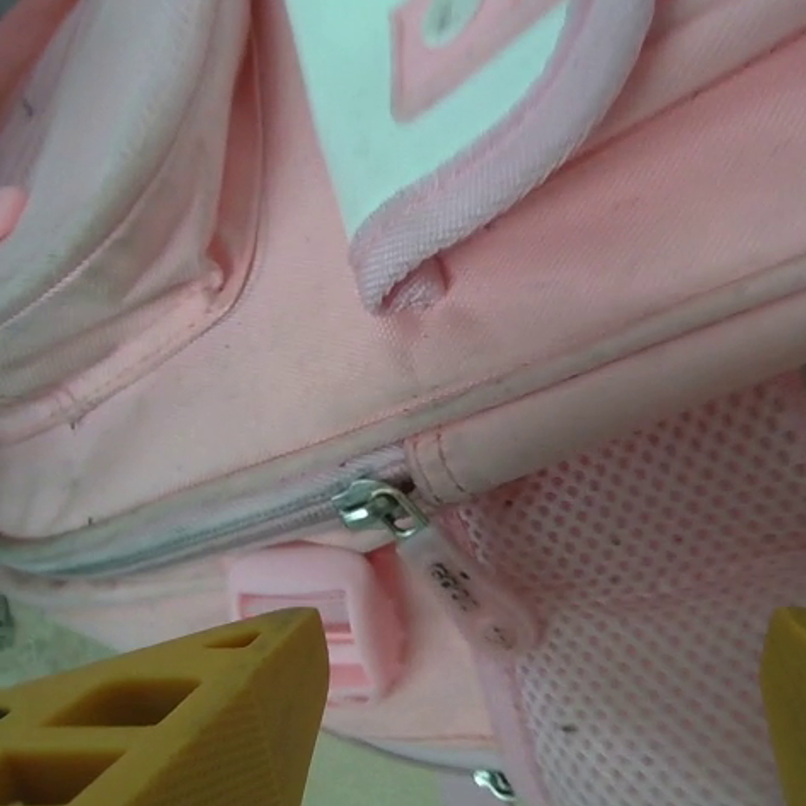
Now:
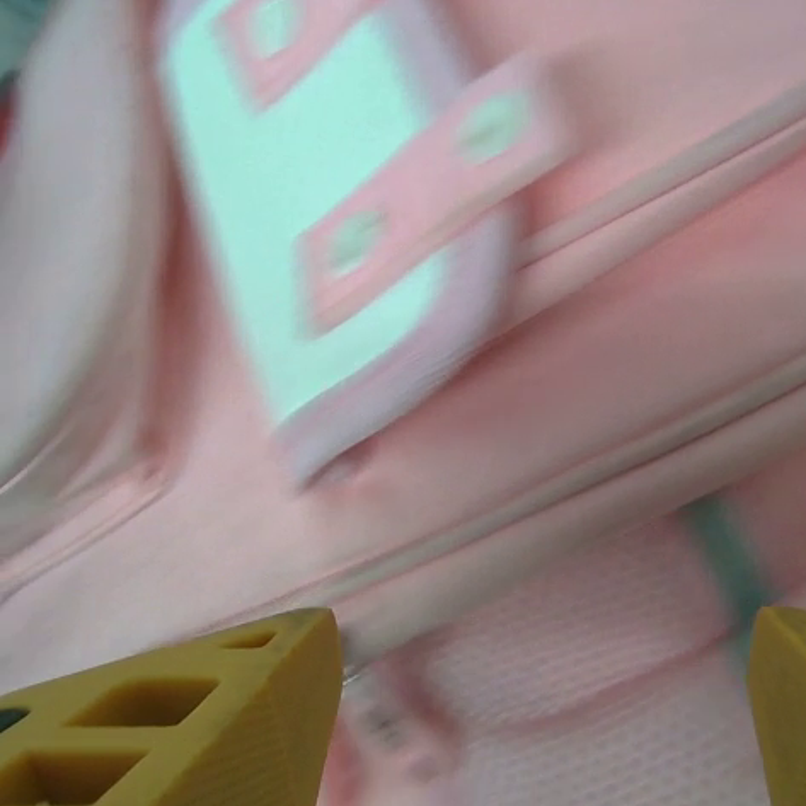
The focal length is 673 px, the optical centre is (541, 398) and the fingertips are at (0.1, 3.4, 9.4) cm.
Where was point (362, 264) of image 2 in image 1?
[467, 25]
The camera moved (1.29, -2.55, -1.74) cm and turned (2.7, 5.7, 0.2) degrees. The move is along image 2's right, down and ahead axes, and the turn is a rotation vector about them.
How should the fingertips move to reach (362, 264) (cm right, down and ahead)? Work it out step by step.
Match in image 1: (467, 25)
Lens distortion: small
Without the rotation = (467, 25) rotated by (-2.7, -5.7, -0.2) degrees = (400, 60)
Parallax in y = 60 − 264 = -204 px
Pixels from centre = 60 − 398 = -338 px
Depth = (focal length × move down − pixels from centre × move ahead) / parallax = (673 × (-2.55) − (-338) × (-1.74)) / (-204) = (-1716.15 − 588.12) / (-204) = -2304.27 / (-204) = 11.3 cm
Right of the camera = (x − centre x) × depth / focal length = (362 − 541) × 11.3 / 673 = -3.0 cm
Down from the camera = (y − centre y) × depth / focal length = (264 − 398) × 11.3 / 673 = -2.2 cm
Offset = (right, down, depth) − fingertips = (-3.0, -2.2, 11.3) − (0.1, 3.4, 9.4) = (-3.1, -5.6, 1.9) cm
Is that point where the fingertips would close? no
